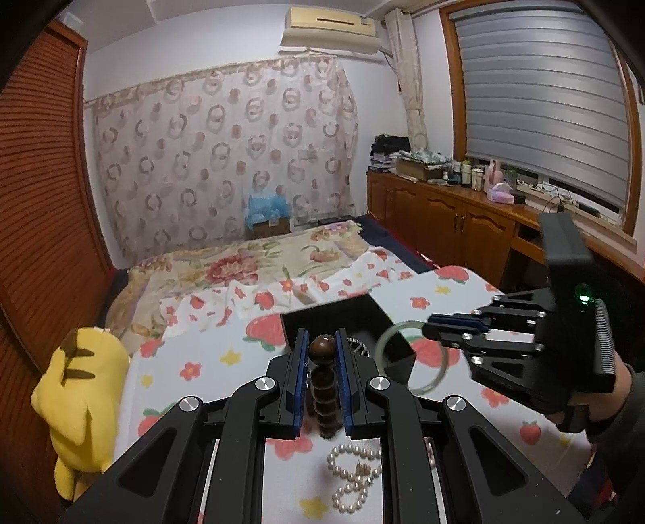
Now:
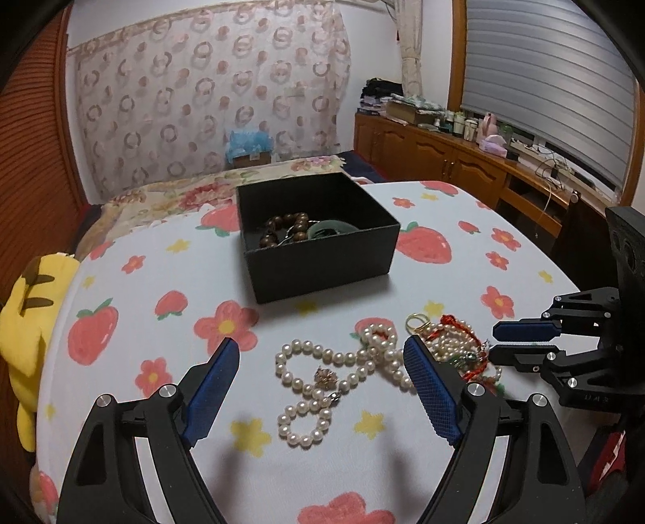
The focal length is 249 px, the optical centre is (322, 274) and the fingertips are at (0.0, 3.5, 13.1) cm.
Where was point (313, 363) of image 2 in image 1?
[353, 458]
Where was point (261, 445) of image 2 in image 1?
[321, 512]
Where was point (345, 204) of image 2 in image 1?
[371, 319]
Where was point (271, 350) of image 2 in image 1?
[324, 452]
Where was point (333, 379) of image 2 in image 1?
[368, 469]
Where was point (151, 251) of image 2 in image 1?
[205, 359]
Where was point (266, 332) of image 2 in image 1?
[318, 438]
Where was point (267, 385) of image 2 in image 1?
[322, 475]
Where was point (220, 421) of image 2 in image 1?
[291, 499]
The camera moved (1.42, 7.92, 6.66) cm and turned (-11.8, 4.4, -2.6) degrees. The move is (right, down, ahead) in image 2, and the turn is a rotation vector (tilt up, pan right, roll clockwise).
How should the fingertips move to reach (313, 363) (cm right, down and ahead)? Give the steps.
Same point in image 1: (353, 458)
Lens distortion: too large to triangulate
Estimated depth ≈ 16.7 cm
Right of the camera ≈ -0.6 cm
Down from the camera ≈ 6.3 cm
Offset = (right, down, depth) - fingertips = (-0.6, 6.3, 16.7) - (0.0, 3.5, 13.1) = (-0.6, 2.8, 3.6) cm
Between the fingers? no
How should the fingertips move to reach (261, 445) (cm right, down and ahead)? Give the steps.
Same point in image 1: (321, 512)
Lens distortion: too large to triangulate
Estimated depth ≈ 12.2 cm
Right of the camera ≈ -3.7 cm
Down from the camera ≈ 10.4 cm
Offset = (right, down, depth) - fingertips = (-3.7, 10.4, 12.2) - (0.0, 3.5, 13.1) = (-3.7, 6.9, -0.9) cm
Between the fingers? no
